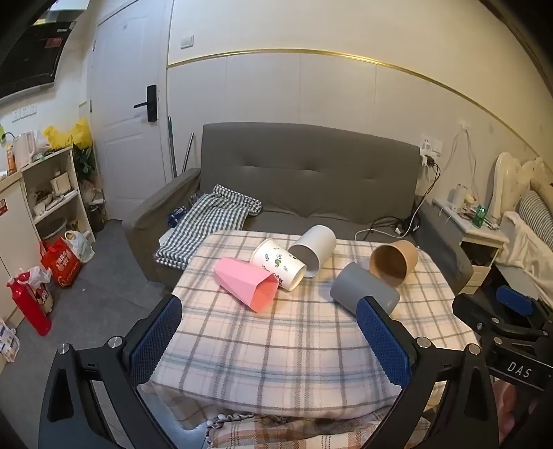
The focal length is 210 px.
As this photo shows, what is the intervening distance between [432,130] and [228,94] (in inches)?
45.53

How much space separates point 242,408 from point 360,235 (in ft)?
2.864

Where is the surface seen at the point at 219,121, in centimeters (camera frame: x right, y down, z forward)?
(-31.2, -58.3, 107.1)

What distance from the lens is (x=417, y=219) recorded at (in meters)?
0.923

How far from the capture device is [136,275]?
1.022 metres

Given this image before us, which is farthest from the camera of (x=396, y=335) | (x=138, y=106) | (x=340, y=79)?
(x=138, y=106)

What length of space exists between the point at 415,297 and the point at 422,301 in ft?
0.055

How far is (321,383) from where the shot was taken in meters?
0.211

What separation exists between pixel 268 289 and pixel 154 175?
53.34 inches

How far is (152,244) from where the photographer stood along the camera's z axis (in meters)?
0.787

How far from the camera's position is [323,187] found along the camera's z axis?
1.012 m

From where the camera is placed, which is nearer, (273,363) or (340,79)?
(273,363)

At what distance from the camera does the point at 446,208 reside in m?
0.926

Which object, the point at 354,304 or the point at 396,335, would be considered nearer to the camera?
the point at 396,335

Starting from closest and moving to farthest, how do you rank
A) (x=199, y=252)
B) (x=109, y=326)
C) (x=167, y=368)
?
(x=167, y=368) < (x=199, y=252) < (x=109, y=326)

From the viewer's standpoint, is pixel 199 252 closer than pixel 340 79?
Yes

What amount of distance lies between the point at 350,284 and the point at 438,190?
120.1cm

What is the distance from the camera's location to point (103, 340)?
2.035 feet

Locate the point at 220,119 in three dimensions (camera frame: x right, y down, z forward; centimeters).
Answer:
(-30.9, -59.3, 106.3)

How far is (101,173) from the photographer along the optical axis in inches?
53.09

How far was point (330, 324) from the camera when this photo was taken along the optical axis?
11.80 inches

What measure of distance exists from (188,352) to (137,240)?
2.139 feet

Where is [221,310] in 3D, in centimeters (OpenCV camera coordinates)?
(-8.7, 13.7, 31.2)
